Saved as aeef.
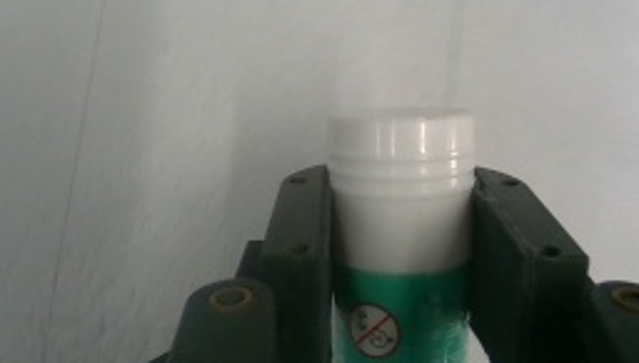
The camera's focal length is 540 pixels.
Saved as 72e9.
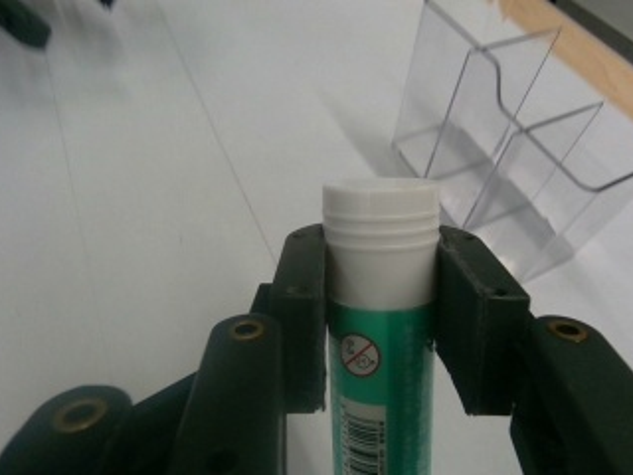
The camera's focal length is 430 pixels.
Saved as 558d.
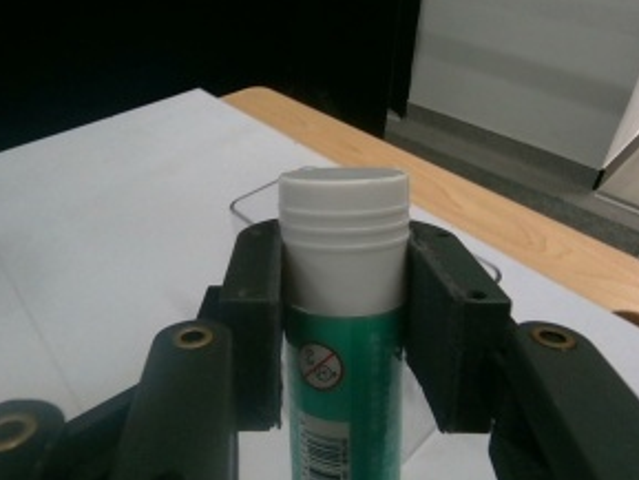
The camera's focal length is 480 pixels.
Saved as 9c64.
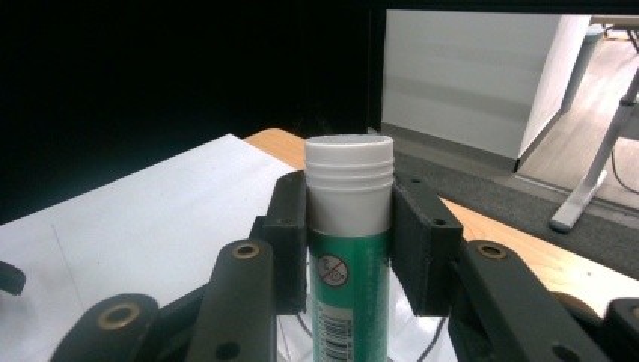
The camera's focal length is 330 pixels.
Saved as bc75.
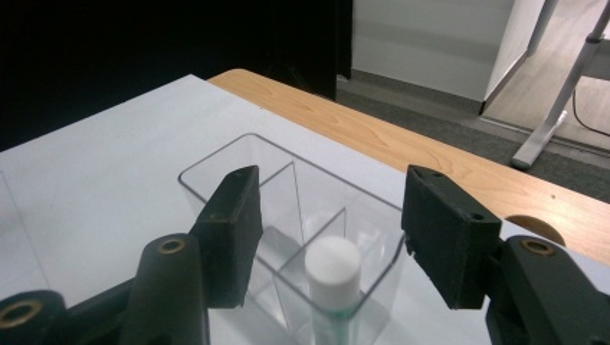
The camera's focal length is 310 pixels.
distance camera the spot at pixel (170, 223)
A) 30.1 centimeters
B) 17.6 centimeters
A) 30.1 centimeters
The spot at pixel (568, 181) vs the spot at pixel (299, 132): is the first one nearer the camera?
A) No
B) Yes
A) No
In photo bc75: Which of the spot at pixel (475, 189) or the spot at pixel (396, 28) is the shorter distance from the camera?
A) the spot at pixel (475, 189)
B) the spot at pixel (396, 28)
A) the spot at pixel (475, 189)
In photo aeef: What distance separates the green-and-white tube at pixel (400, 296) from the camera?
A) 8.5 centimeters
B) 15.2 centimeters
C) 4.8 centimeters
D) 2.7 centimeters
A) 8.5 centimeters
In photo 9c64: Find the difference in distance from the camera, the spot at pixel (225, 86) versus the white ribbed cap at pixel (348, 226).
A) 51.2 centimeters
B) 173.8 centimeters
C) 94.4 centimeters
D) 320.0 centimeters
C) 94.4 centimeters
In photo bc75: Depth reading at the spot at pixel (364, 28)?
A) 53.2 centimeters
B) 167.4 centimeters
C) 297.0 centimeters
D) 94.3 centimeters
B) 167.4 centimeters
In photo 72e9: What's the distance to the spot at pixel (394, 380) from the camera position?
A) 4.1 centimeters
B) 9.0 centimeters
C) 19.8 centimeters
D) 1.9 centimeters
B) 9.0 centimeters
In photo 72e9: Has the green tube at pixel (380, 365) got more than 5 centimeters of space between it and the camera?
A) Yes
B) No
A) Yes
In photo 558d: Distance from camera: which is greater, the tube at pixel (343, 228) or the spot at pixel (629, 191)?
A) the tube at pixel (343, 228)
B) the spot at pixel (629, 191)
B) the spot at pixel (629, 191)
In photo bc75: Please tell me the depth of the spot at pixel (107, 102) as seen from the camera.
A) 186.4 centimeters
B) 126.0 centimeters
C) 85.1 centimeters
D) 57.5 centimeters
C) 85.1 centimeters
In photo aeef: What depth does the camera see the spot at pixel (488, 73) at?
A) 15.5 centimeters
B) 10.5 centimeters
A) 15.5 centimeters
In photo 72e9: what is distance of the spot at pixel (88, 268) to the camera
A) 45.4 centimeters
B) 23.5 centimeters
B) 23.5 centimeters
